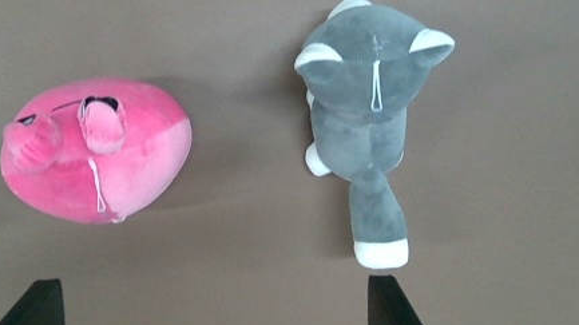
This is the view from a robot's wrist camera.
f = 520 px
How much left-right adjustment before the fingers are lined up with the grey-and-white husky plush near 368,98?
A: left 11.9cm B: right 11.9cm
Answer:
B
Which direction, up or down in its own view, must the hand go to point right at the grey-and-white husky plush near 368,98?
A: up B: down
Answer:
A
How much farther forward along the gripper's pointing direction is the grey-and-white husky plush near 368,98 than the fingertips?
A: 75.2cm B: 19.4cm C: 30.5cm D: 47.9cm
Answer:
C
